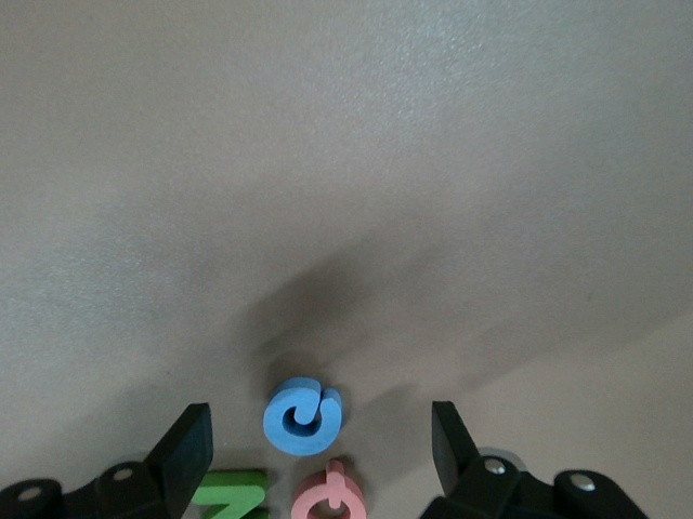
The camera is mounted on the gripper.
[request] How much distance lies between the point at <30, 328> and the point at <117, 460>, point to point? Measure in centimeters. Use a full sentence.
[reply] The real-world distance between the point at <30, 328> and the point at <117, 460> is approximately 6.7 centimeters.
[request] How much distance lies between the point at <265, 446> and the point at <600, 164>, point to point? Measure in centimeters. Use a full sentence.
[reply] The real-world distance between the point at <265, 446> and the point at <600, 164> is approximately 17.8 centimeters.
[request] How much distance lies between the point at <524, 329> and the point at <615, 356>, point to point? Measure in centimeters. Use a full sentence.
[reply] The real-world distance between the point at <524, 329> and the point at <615, 356> is approximately 4.3 centimeters.
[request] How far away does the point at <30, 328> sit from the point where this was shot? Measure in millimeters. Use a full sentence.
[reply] Measured from the camera, the point at <30, 328> is 165 millimeters away.
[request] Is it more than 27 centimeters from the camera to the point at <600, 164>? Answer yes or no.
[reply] no
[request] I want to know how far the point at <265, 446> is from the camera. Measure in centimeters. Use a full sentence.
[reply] The depth of the point at <265, 446> is 18.1 centimeters.
